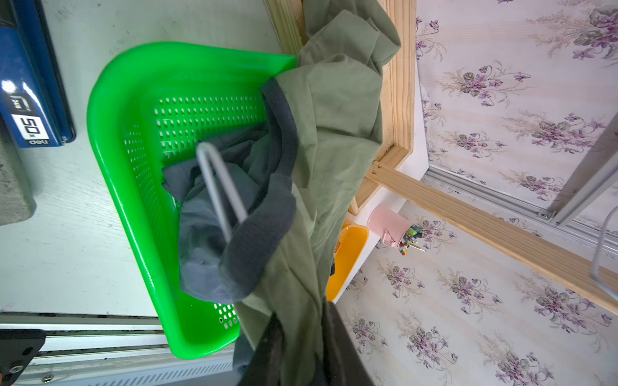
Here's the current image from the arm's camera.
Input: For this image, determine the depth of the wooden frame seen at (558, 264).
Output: Around 322 mm.
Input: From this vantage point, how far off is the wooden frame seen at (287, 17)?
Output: 251 mm, roughly.
